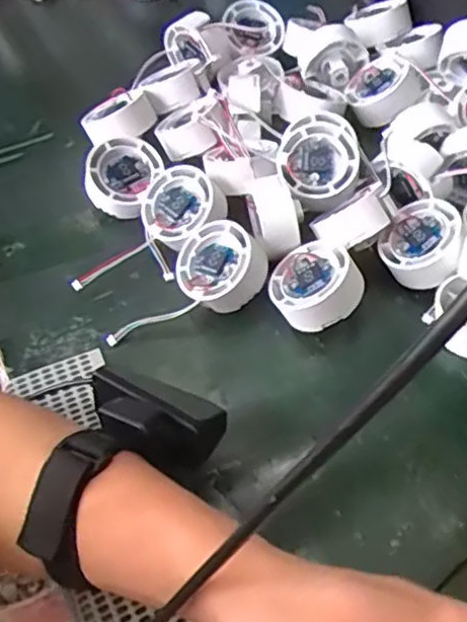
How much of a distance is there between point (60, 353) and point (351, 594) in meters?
0.260

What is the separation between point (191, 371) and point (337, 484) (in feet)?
0.367

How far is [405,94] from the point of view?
480mm

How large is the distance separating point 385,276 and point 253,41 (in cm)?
26.2

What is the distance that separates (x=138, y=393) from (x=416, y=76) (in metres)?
0.331

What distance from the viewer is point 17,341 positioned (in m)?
0.427

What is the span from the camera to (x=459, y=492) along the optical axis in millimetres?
339

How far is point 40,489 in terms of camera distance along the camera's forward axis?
0.949 feet

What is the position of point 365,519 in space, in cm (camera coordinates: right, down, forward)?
(6.9, 10.9, 33.9)

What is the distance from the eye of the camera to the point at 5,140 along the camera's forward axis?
0.549 meters

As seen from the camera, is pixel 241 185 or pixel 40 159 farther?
pixel 40 159

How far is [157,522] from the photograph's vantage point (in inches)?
10.56

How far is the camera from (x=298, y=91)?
48.9 cm

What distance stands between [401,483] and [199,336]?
0.153 metres

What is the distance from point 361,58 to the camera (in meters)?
0.523

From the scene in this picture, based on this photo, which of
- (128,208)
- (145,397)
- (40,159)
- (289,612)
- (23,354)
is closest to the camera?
(289,612)

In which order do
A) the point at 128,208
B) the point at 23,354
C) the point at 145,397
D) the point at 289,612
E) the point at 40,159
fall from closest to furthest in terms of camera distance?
the point at 289,612, the point at 145,397, the point at 23,354, the point at 128,208, the point at 40,159

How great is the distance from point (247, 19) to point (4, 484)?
1.446 ft

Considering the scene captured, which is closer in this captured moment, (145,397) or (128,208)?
(145,397)

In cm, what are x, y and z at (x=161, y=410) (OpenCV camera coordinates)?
(-3.5, 4.9, 32.3)

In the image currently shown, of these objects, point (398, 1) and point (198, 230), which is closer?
point (198, 230)

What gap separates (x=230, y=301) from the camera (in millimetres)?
405

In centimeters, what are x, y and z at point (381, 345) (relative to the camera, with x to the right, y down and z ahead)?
(9.1, 2.1, 39.5)
